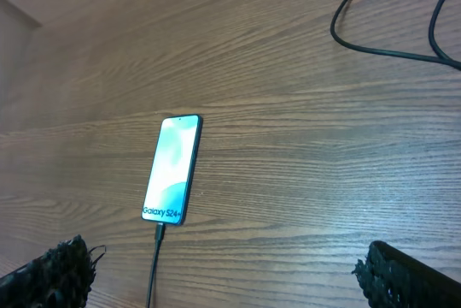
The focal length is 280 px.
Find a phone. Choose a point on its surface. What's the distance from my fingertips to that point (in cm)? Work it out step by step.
Where the fingertips would meet: at (232, 254), depth ≈ 9.5 cm
Phone: at (172, 172), depth ≈ 39.5 cm
Ahead = object depth − fingertip depth = 39.5 − 9.5 = 30.0 cm
Right of the fingertips ≈ -8.7 cm
Down from the fingertips ≈ -0.7 cm
Total distance = √(ahead² + right² + down²) = √(30.0² + (-8.7)² + (-0.7)²) = 31.2 cm
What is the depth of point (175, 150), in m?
0.405
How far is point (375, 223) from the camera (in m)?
0.261
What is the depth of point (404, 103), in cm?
28.1
